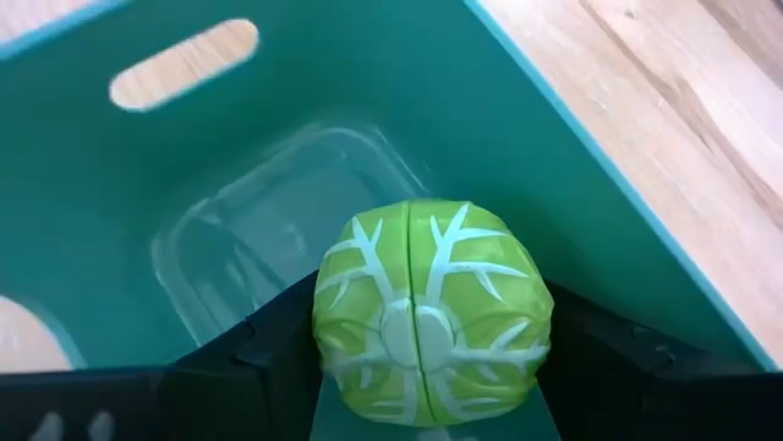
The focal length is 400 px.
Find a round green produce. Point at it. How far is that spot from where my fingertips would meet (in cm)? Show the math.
Where the fingertips would meet: at (431, 293), depth ≈ 11.0 cm
Round green produce: at (433, 308), depth ≈ 7.5 cm
Forward = object depth − fingertip depth = 7.5 − 11.0 = -3.5 cm
Right of the fingertips ≈ -0.3 cm
Down from the fingertips ≈ -0.3 cm
Straight-line distance = √(forward² + right² + down²) = √((-3.5)² + (-0.3)² + (-0.3)²) = 3.5 cm
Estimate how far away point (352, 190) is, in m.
0.13
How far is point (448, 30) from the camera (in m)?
0.09
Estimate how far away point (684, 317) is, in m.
0.07
